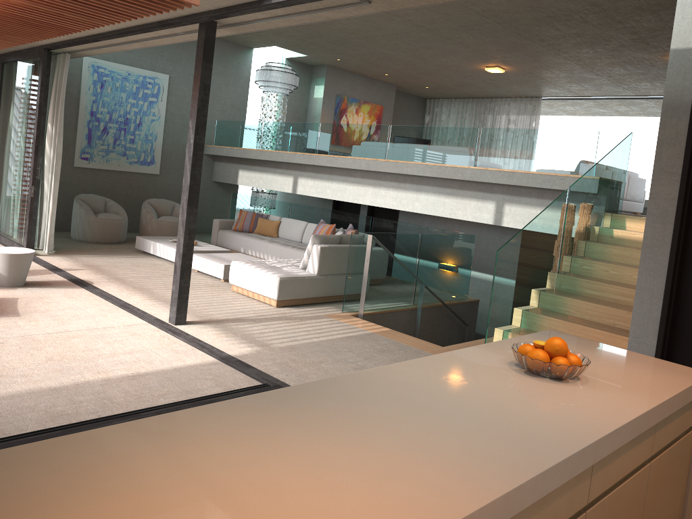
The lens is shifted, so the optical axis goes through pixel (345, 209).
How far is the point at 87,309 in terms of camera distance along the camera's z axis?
608 centimetres

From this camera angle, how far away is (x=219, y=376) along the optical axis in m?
4.60

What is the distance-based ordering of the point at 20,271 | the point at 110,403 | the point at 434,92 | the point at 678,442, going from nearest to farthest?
the point at 678,442
the point at 110,403
the point at 20,271
the point at 434,92

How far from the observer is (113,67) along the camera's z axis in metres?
11.4

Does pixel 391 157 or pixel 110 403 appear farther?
pixel 391 157

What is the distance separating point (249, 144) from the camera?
1226 cm

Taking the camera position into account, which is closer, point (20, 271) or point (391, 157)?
point (20, 271)

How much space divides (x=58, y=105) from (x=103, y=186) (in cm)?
310

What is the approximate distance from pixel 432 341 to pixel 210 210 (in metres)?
6.80

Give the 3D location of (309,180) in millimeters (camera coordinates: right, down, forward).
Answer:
(-669, -542, 11053)

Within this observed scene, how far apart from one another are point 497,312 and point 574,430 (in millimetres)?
3708

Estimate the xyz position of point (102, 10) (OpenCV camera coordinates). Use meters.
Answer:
(-2.02, -1.65, 4.96)

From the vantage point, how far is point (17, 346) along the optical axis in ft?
15.6

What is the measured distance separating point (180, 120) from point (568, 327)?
31.0 feet

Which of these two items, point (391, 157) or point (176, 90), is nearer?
point (391, 157)

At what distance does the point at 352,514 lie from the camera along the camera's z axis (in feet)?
4.19

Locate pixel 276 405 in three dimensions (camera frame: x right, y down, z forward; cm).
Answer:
(-21, 60, 182)

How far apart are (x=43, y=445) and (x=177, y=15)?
4.96m

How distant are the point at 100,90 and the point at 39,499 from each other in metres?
11.2

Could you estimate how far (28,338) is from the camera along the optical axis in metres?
4.96

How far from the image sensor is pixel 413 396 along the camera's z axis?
2036mm

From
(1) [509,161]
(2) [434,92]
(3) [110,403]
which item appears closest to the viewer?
(3) [110,403]

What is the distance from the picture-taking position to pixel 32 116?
8.52m
